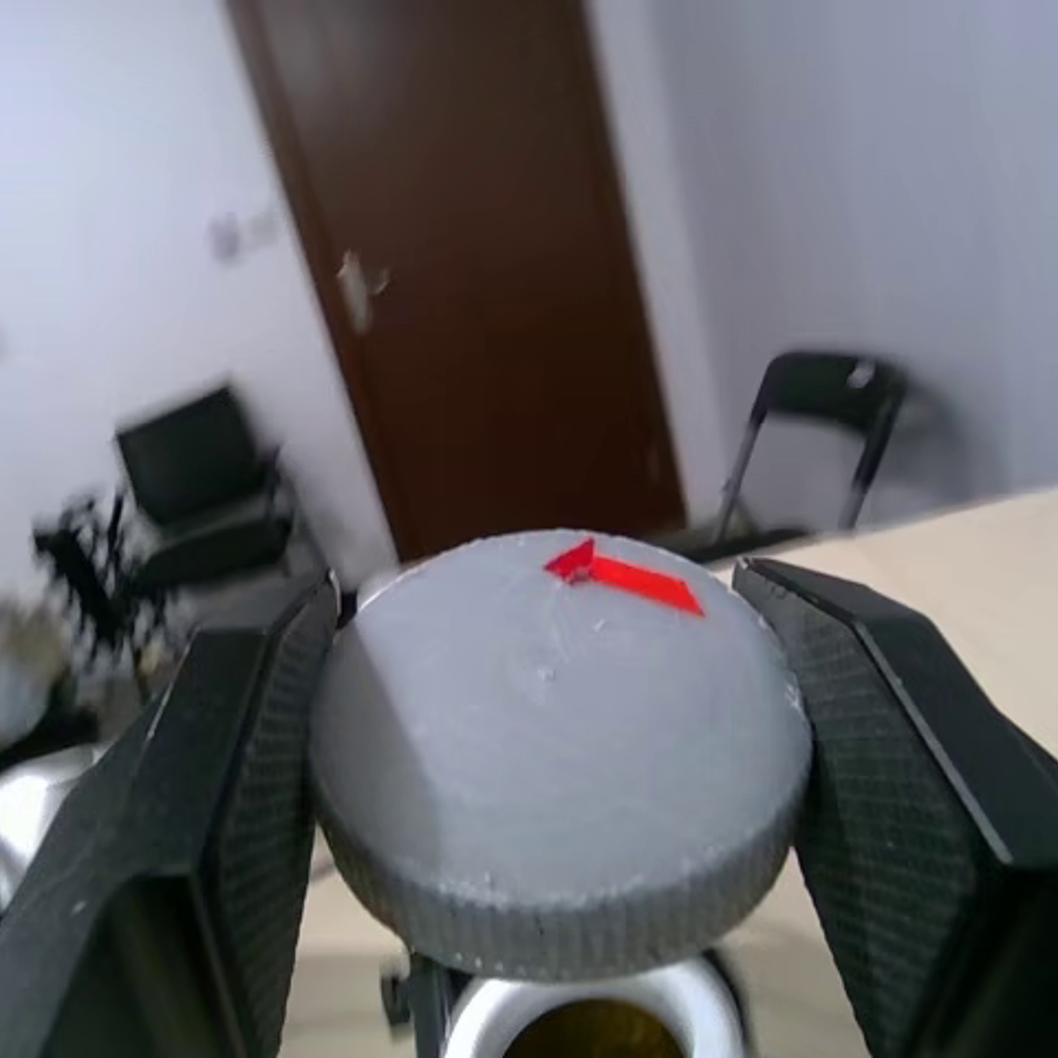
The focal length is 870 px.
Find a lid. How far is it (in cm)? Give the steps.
Position in the image: (560, 750)
Opposite edges: (314, 779), (809, 731)
Size in pixels = sqrt((809 - 314)^2 + (779 - 731)^2) = 497 px
Actual size ≈ 4.6 cm
Depth = focal length * actual size / size in pixels = 870 * 4.6 / 497 = 8.1 cm
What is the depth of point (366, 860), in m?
0.075
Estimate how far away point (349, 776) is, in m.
0.079
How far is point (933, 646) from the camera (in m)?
0.075
